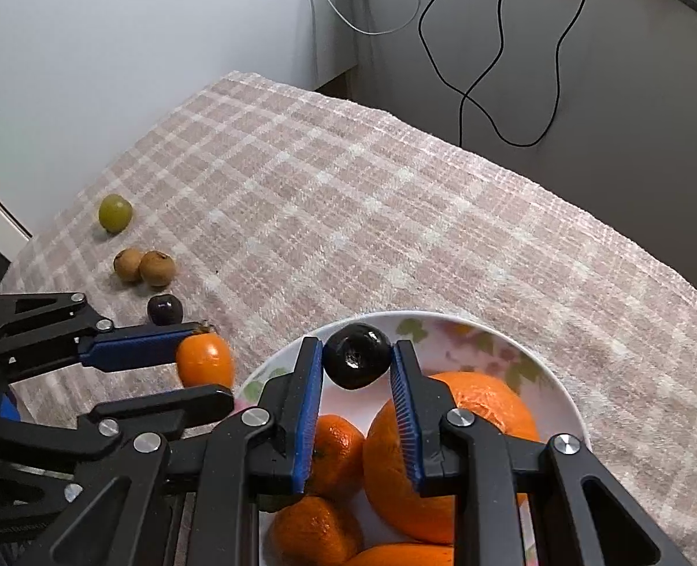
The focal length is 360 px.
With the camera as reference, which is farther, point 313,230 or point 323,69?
point 323,69

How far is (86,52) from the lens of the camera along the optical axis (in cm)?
24.8

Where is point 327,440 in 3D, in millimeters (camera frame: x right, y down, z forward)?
(-9, 67, 141)

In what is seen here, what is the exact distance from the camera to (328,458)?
13.6 cm

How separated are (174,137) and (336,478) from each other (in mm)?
361

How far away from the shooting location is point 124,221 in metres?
0.27

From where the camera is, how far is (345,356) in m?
0.12

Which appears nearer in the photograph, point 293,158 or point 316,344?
point 316,344

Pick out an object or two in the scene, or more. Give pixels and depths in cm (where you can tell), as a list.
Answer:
- tomato (204,360): 12.8 cm
- bowl (553,386): 14.3 cm
- dark round fruit (356,357): 11.7 cm
- white wall (91,11)

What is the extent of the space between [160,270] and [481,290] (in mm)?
214

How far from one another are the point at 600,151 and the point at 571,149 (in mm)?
49

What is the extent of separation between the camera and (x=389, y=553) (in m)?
0.10

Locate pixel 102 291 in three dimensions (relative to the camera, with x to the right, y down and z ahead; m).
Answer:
(-0.199, 0.010, 0.239)

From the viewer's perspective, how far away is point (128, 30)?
271mm

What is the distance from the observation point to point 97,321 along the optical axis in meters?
0.13

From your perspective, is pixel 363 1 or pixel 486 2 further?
pixel 363 1

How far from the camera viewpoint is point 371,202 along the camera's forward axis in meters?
0.25

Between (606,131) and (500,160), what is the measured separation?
0.660ft
